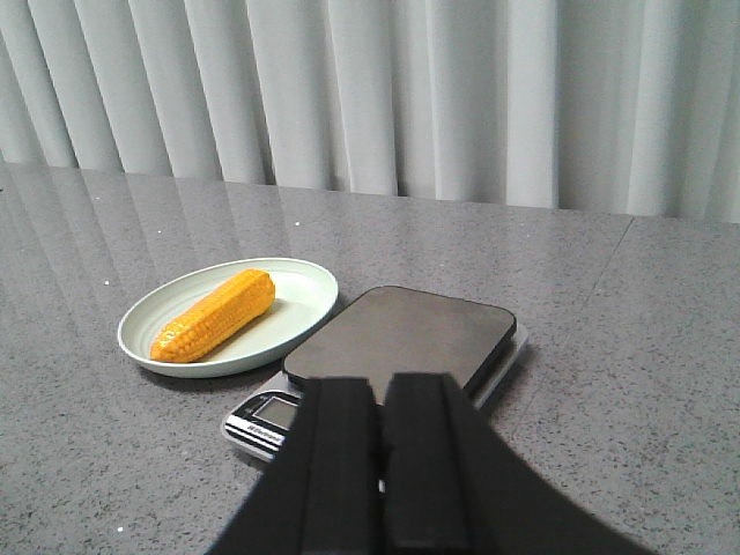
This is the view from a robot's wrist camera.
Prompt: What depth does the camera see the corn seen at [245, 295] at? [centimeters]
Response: 52.7

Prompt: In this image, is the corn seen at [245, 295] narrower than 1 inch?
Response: No

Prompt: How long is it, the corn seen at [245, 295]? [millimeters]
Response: 129

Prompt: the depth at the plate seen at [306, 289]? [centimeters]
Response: 57.6

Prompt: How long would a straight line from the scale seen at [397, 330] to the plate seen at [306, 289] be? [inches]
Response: 6.3

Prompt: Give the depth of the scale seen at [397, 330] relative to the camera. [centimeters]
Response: 44.3

